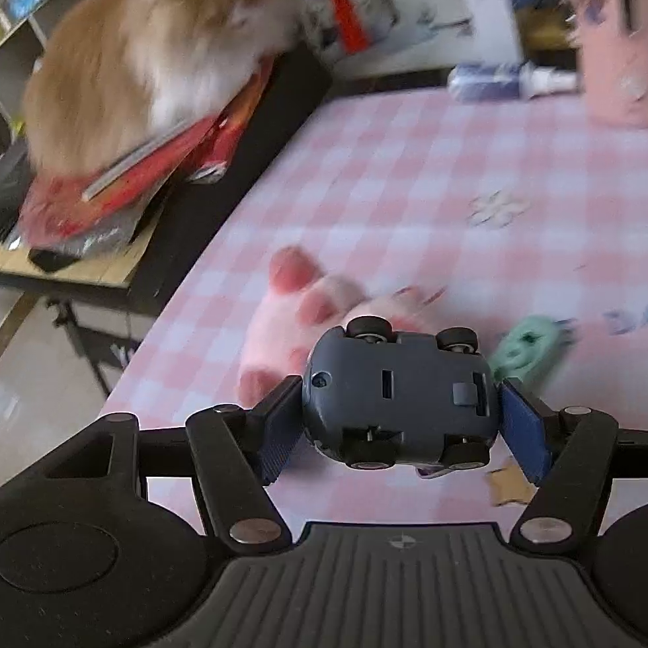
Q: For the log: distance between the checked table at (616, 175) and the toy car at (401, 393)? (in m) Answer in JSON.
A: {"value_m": 0.273}
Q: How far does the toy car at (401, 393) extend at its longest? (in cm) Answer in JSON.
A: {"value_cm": 5.1}
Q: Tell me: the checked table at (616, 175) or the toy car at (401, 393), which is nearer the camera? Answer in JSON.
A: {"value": "toy car"}
